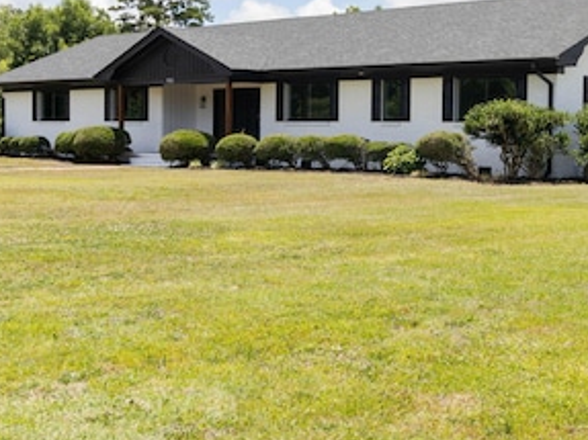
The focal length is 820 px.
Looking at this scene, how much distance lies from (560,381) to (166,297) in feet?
11.3

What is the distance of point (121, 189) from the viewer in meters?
17.2

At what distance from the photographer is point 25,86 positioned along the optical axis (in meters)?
35.4

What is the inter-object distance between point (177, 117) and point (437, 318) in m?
25.7

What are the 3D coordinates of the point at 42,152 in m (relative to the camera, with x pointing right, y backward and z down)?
(-9.72, -33.28, -2.68)

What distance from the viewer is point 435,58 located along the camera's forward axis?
2223 cm

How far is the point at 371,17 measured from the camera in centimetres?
2909

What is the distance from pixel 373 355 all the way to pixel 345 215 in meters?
7.27

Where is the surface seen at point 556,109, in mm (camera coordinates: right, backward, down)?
(6766, -20392, -2853)

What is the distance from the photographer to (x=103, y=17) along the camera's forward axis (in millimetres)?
54312

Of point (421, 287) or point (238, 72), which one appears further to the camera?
point (238, 72)

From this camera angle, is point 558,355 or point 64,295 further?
point 64,295

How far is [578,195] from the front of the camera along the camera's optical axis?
52.1ft

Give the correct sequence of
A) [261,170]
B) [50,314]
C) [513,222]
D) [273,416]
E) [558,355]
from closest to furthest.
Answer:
[273,416], [558,355], [50,314], [513,222], [261,170]

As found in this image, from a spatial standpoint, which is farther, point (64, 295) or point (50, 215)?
point (50, 215)

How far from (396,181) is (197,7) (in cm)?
4419

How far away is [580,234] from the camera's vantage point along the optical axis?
10.3 meters

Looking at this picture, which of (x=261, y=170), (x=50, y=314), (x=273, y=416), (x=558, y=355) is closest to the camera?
(x=273, y=416)

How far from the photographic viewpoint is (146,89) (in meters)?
31.1

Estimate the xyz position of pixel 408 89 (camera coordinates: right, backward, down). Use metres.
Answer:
(3.33, -23.35, -3.80)

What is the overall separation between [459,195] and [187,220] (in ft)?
20.4

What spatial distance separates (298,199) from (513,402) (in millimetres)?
10894

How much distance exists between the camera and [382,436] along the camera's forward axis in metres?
3.96
